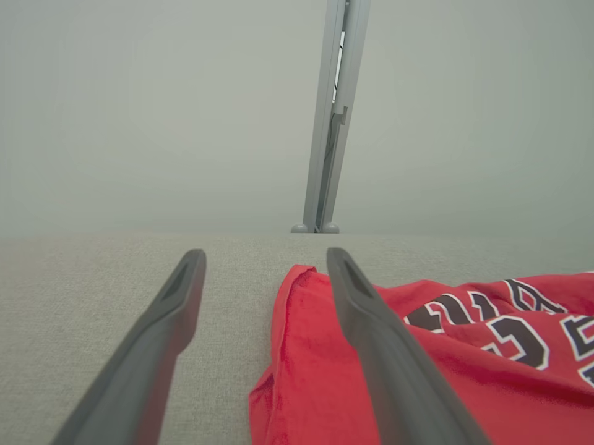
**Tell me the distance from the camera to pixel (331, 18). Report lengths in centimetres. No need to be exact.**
The depth at pixel (331, 18) is 55cm.

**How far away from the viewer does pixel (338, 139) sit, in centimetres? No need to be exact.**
The depth of pixel (338, 139) is 65cm.

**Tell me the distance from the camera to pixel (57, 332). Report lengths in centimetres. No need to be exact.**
Seen from the camera, pixel (57, 332) lies at a depth of 22cm.

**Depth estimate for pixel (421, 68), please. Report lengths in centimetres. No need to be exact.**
From where the picture was taken, pixel (421, 68) is about 60cm away.

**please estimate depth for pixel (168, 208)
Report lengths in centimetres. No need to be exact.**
Pixel (168, 208) is at a depth of 66cm.

